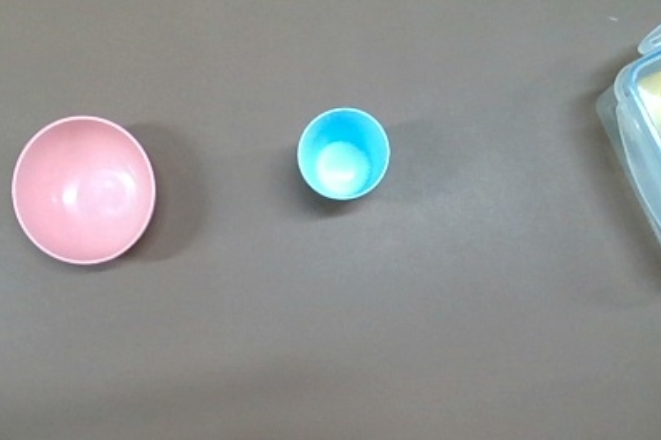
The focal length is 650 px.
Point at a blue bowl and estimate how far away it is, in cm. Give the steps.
Position in the image: (344, 152)
Edges: (297, 154), (389, 154)
Span in the image = 389 - 297 = 92 px
Real span: about 8.1 cm
Depth = focal length * real span / span in the image = 650 * 8.1 / 92 = 57.2 cm
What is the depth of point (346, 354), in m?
0.63
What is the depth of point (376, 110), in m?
0.61
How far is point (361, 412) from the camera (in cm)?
63.0
